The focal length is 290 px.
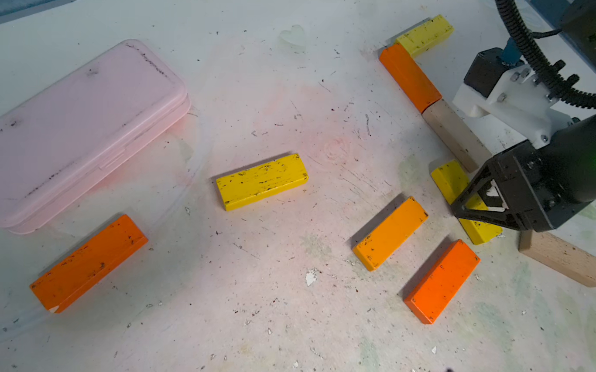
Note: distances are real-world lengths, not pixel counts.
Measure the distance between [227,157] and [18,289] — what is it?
207 mm

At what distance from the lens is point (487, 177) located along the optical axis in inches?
10.07

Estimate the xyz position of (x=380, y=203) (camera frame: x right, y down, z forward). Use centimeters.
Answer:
(8.9, 2.0, 32.0)

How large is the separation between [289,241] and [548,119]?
23.6cm

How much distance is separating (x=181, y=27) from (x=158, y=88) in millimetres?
111

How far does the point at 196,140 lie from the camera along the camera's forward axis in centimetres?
31.1

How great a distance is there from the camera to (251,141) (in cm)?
32.1

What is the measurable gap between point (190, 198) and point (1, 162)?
152 mm

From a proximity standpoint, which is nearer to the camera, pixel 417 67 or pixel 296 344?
pixel 296 344

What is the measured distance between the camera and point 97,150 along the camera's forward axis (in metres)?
0.261

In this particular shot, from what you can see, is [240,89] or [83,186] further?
[240,89]

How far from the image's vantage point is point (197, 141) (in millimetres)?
311

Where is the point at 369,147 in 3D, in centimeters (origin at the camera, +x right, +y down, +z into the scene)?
(8.2, -3.9, 34.4)

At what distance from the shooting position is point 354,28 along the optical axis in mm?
408

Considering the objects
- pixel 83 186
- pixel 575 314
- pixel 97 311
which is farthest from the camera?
pixel 575 314

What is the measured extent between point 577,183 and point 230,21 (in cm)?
37.8

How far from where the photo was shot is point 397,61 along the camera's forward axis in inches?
14.85

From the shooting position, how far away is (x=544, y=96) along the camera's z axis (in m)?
0.240

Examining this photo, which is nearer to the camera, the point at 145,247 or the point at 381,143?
the point at 145,247

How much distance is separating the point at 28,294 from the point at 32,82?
8.01 inches

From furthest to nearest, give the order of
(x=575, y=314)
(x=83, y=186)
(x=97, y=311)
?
(x=575, y=314)
(x=83, y=186)
(x=97, y=311)

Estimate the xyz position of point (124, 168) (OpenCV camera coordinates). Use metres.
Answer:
(-0.171, -0.015, 0.289)

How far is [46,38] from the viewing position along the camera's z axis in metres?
0.329
